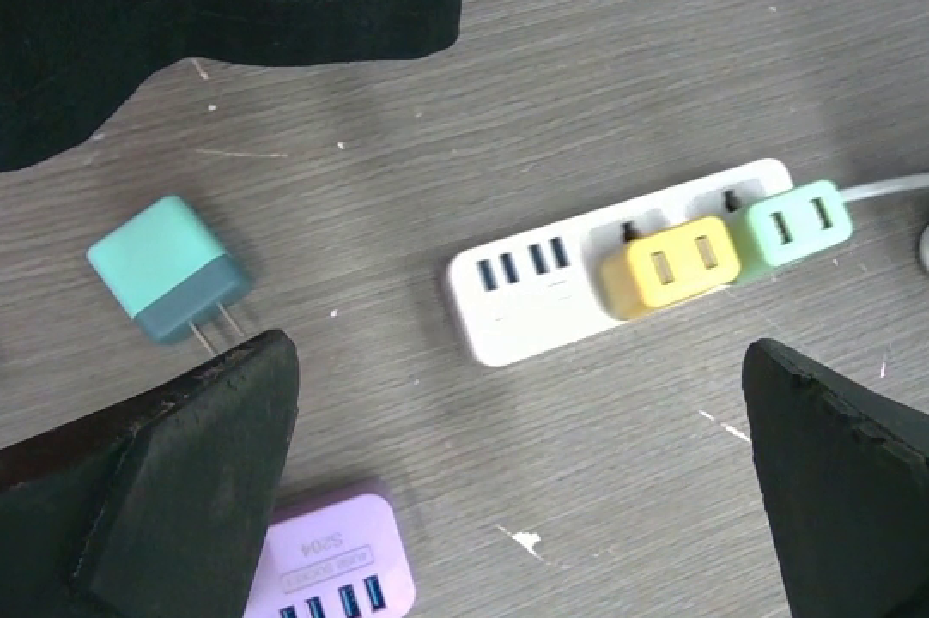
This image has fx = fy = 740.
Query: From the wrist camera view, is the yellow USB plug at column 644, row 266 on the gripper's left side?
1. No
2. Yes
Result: 1
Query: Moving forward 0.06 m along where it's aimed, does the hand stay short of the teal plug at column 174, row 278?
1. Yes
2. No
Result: 1
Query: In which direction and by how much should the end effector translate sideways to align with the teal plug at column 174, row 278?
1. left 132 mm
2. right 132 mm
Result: 1
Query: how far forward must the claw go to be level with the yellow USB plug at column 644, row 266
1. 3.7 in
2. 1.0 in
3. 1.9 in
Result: 1
